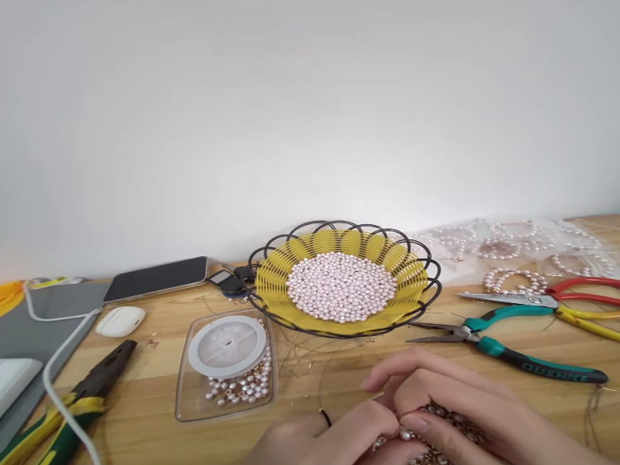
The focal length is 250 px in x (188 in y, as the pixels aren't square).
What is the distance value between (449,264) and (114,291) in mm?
499

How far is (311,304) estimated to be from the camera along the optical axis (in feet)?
0.917

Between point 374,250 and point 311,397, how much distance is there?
23.3cm

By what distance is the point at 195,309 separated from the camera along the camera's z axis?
323 millimetres

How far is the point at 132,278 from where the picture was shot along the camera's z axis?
0.381 metres

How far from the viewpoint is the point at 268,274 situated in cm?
30.6

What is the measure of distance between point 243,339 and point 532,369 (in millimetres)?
275

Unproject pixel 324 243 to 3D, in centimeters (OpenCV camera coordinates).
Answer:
(2.2, 2.4, 36.3)

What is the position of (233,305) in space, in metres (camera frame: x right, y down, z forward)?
(-0.101, 0.129, 0.317)

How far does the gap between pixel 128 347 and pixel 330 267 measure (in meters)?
0.267

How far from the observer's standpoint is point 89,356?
0.931 feet

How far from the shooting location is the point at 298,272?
1.091ft

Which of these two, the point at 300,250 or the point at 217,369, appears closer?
the point at 217,369

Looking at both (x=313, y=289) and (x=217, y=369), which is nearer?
(x=217, y=369)

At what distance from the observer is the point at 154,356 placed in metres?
0.269

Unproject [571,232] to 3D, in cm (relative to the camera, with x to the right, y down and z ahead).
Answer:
(36.6, 0.1, 34.9)

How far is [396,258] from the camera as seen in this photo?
31.5 centimetres

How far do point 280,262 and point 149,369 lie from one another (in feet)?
0.713

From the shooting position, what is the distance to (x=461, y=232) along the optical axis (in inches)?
14.79

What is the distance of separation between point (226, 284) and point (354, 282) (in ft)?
0.577
